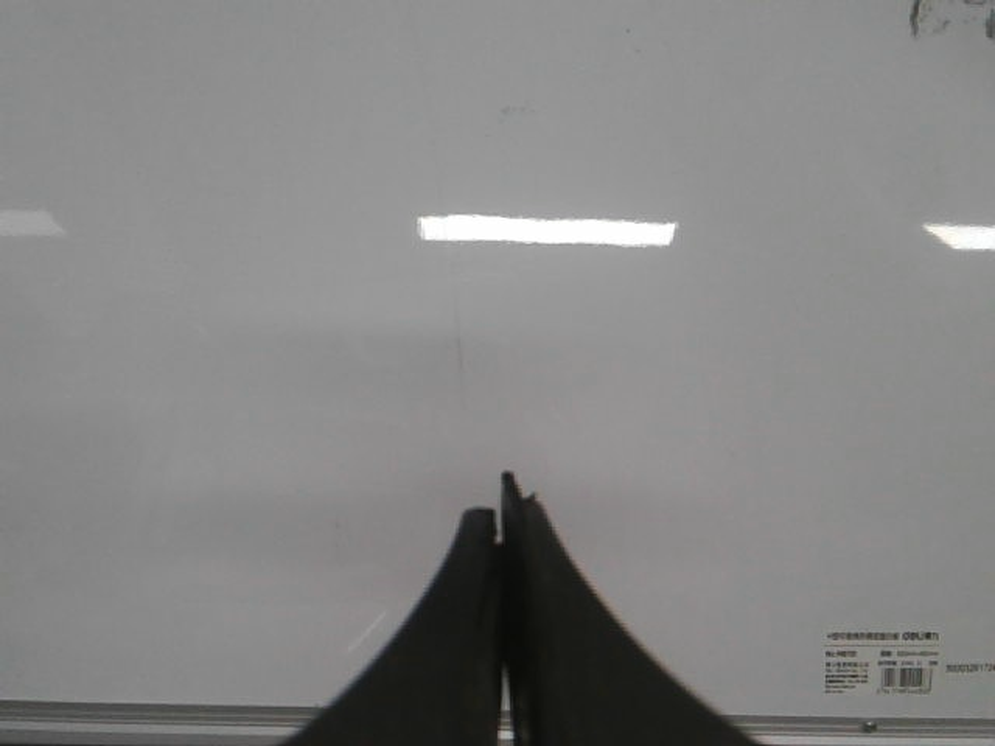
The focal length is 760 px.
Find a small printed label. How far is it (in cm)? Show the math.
Location: (865, 661)
Edge pixels: (824, 662), (938, 662)
Size in pixels = 938 - 824 = 114 px
Actual size ≈ 4.9 cm
Distance = focal length * actual size / size in pixels = 760 * 4.9 / 114 = 32.7 cm
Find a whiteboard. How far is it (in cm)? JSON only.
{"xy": [265, 387], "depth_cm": 31.1}
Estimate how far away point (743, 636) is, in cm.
32.6
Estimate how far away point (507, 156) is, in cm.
30.4
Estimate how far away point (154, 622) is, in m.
0.320
